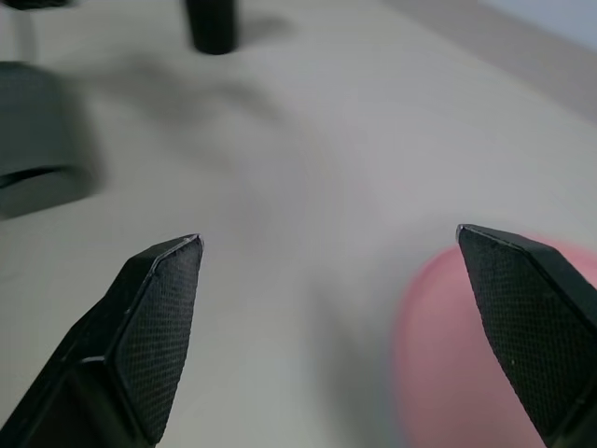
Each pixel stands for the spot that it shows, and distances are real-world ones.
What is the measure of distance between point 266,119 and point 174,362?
0.306m

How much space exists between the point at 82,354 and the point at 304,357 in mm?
161

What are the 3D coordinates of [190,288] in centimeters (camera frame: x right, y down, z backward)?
(-2.6, 1.6, -9.1)

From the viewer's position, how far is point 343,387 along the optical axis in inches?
7.59

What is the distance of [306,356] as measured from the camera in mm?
203

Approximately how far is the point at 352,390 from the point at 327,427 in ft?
0.073

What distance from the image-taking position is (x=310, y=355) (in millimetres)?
204

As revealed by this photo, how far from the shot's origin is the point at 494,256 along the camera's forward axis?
0.084 m

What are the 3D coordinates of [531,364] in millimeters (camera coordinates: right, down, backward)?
(46, 27, -70)

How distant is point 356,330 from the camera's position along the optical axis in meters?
0.214

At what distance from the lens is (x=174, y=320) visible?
0.256 feet

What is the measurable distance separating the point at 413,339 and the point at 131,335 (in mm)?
164

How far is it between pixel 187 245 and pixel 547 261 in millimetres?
78

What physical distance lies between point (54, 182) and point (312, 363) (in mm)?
225

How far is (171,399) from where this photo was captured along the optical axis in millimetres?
74

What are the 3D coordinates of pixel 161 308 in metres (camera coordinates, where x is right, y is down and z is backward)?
(-0.026, 0.017, -0.072)

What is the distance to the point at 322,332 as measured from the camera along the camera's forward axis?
0.699ft

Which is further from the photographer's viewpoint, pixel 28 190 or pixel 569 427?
pixel 28 190

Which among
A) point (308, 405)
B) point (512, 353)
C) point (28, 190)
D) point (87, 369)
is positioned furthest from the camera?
point (28, 190)

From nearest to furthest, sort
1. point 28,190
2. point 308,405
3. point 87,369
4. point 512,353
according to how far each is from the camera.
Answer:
point 87,369, point 512,353, point 308,405, point 28,190

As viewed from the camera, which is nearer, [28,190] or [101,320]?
[101,320]

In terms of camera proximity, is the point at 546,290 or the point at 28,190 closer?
the point at 546,290

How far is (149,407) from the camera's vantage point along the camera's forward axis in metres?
0.065
